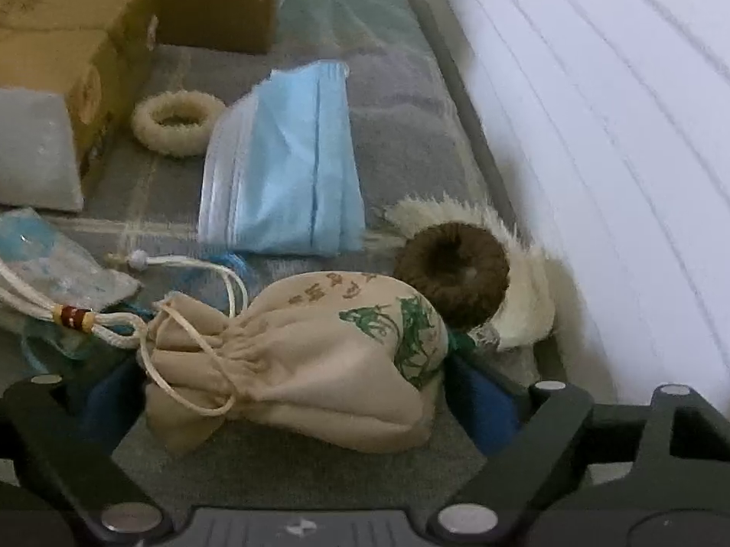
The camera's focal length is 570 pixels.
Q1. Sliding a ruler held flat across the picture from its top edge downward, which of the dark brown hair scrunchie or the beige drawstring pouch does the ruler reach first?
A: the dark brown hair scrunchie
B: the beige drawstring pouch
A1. A

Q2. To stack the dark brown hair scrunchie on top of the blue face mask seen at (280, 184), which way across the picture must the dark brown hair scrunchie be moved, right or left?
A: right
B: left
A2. B

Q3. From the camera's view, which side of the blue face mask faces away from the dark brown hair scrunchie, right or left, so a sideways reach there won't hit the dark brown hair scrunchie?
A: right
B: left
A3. B

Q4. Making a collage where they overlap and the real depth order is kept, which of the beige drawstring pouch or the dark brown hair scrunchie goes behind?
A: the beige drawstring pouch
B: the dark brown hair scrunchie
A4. B

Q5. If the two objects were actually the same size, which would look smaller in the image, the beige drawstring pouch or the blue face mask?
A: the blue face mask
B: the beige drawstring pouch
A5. A

